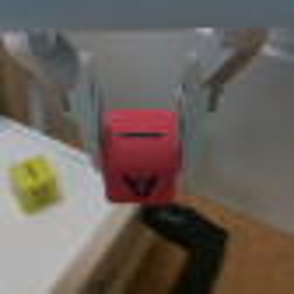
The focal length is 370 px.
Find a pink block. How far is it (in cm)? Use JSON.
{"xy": [141, 162], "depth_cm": 18.2}
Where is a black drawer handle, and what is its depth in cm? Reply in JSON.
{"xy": [190, 232], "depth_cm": 31.7}
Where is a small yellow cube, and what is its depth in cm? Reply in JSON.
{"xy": [29, 183], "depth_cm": 34.1}
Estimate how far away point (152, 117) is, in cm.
19.6
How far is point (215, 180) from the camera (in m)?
0.510
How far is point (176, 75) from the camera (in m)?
0.447
